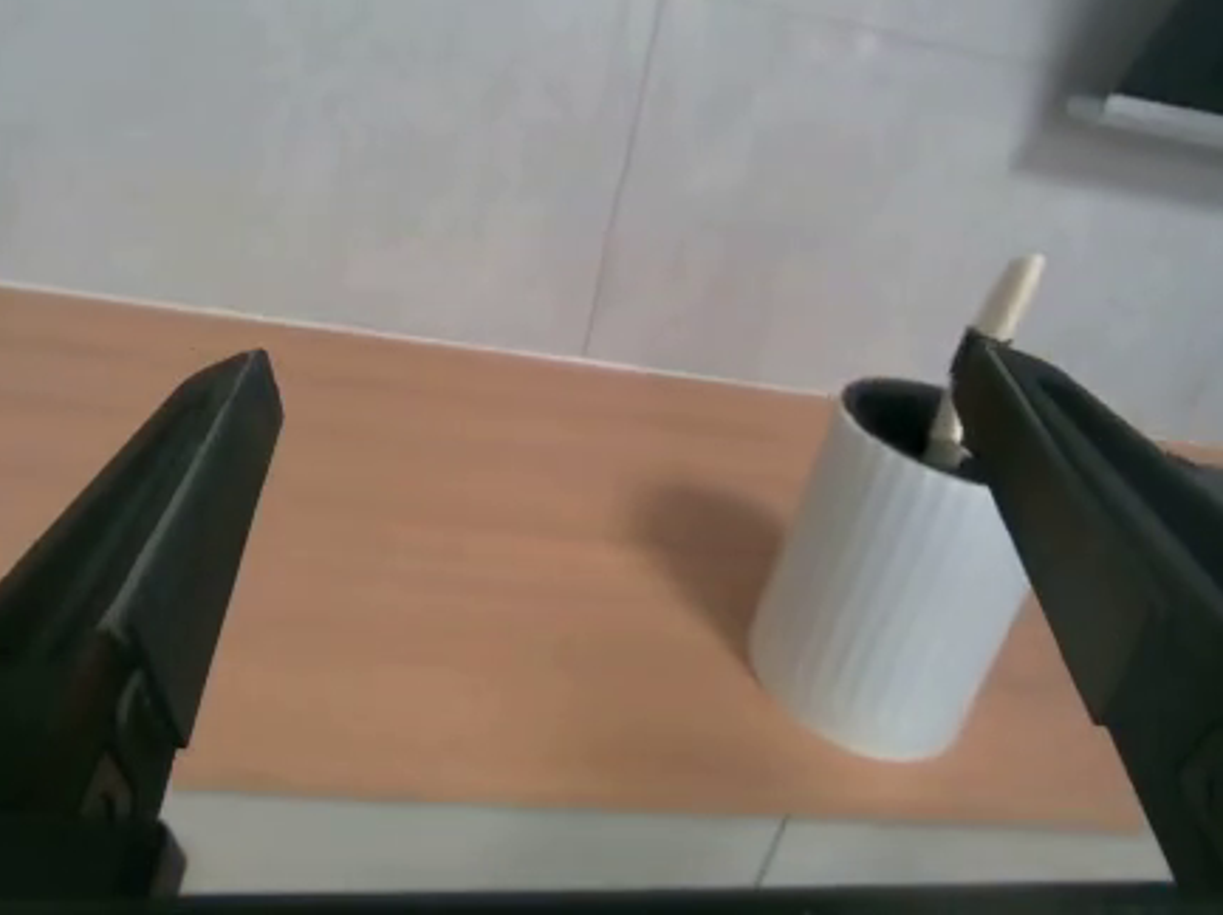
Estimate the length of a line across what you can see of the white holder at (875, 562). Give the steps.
Actual span ≈ 13.1 cm
Opposite edges: (792, 530), (1015, 617)
Apparent span = sqrt((1015 - 792)^2 + (617 - 530)^2) = 239 px
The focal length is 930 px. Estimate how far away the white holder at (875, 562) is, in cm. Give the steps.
Distance = focal length * actual span / apparent span = 930 * 13.1 / 239 = 51.0 cm
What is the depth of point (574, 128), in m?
0.918
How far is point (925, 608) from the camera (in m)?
0.512
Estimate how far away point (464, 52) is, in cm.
87.2
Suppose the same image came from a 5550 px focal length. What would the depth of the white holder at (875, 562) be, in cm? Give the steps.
Distance = focal length * actual span / apparent span = 5550 * 13.1 / 239 = 304.2 cm
